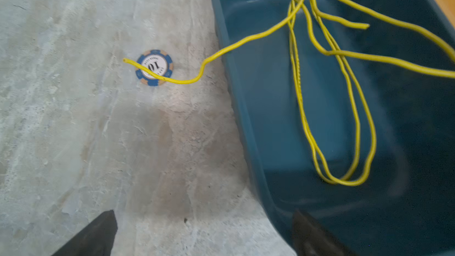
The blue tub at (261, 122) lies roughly 0.106 m from the fingertips.
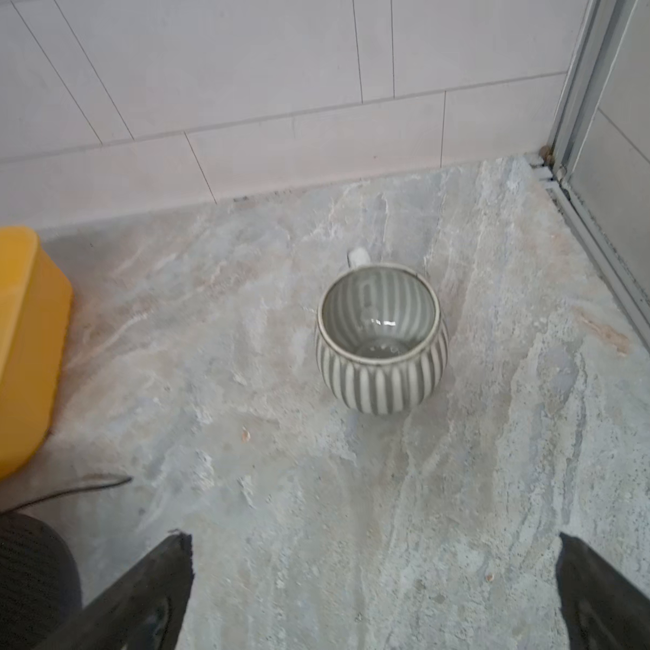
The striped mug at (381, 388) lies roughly 0.150 m from the fingertips.
